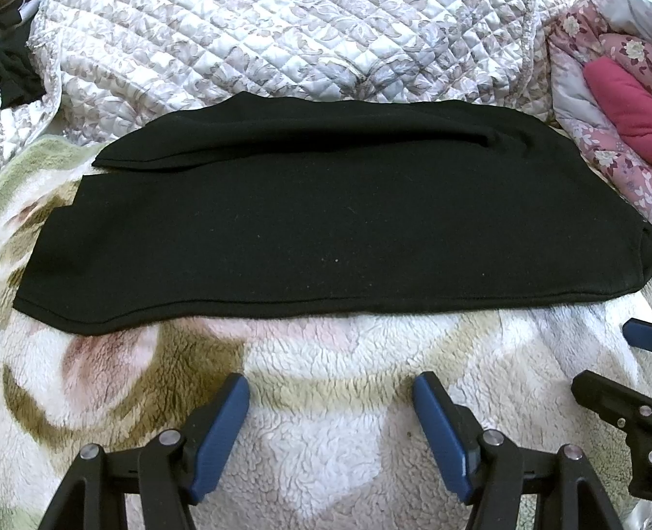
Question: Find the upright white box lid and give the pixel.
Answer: Not in this picture

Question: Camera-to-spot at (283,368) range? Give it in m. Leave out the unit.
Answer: 0.115

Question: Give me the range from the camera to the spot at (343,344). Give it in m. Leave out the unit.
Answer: 0.122

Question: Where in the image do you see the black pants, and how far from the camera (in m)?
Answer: (334,227), 0.169 metres

